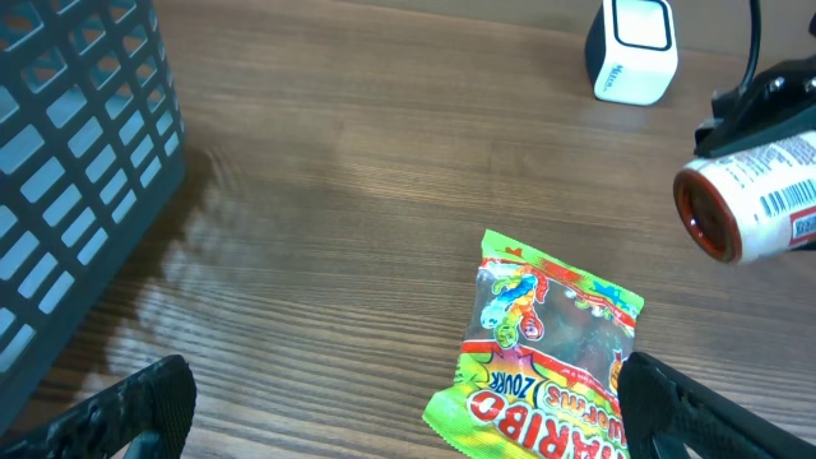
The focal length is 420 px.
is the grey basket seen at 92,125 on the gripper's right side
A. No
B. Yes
A

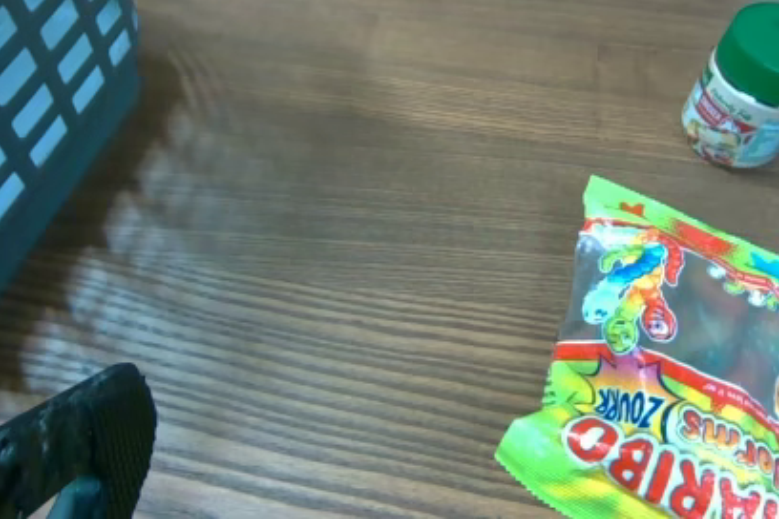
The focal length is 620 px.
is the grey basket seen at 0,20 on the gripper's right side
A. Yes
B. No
B

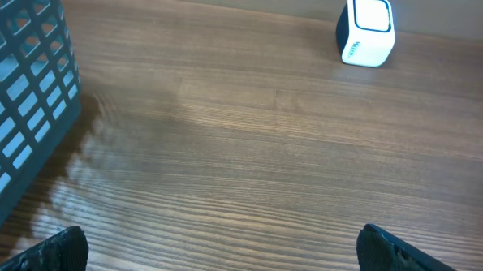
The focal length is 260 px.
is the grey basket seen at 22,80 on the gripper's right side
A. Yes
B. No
B

